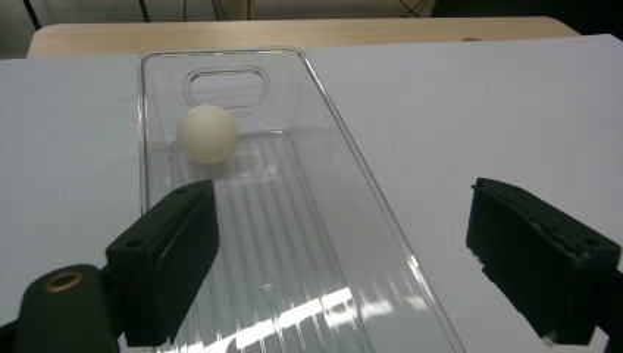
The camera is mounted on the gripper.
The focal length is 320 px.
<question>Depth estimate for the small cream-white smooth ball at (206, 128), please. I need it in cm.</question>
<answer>21.5 centimetres</answer>
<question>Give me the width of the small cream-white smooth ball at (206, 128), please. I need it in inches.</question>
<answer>1.5 inches</answer>
